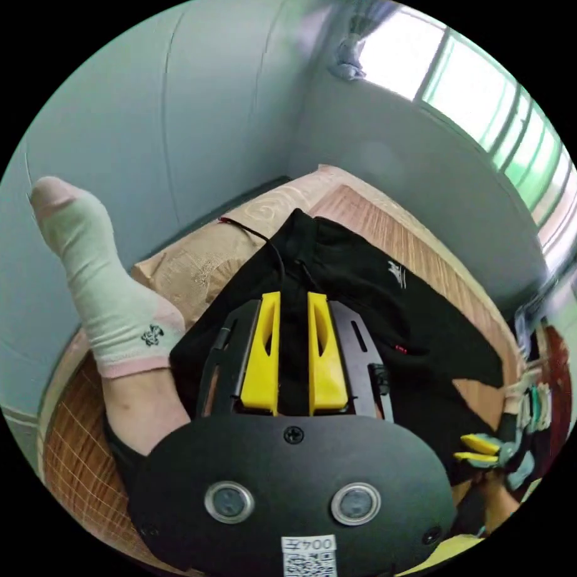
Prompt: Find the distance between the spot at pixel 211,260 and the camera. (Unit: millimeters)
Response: about 267 millimeters

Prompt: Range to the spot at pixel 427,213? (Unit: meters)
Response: about 1.21 meters

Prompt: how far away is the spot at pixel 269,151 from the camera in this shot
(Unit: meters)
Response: about 1.23 meters

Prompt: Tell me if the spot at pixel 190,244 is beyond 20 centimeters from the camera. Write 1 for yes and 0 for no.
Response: 1

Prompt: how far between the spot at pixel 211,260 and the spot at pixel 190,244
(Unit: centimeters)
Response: about 6 centimeters

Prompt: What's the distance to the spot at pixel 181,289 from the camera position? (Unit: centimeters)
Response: about 23 centimeters

